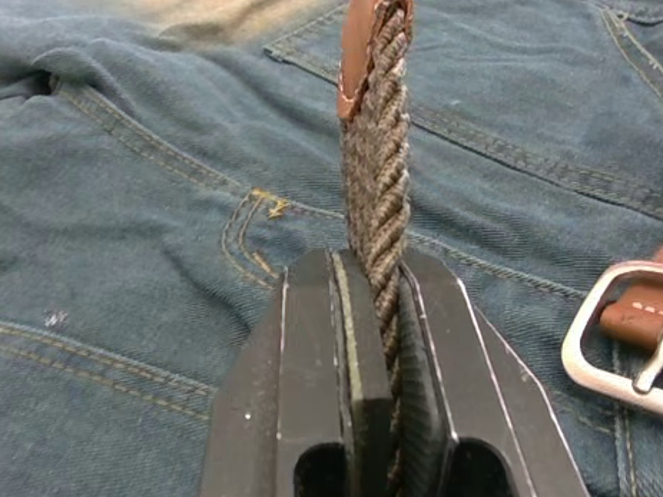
the point at column 142, row 242 depth estimate - 21 centimeters
deeper object, the point at column 292, row 282 vs the point at column 123, row 307 - the point at column 123, row 307
camera-to-point at column 647, row 102 distance - 25 centimeters
straight-line distance the point at column 6, row 285 to the point at column 662, row 341 - 21 centimeters
the point at column 125, row 23 z-depth - 32 centimeters
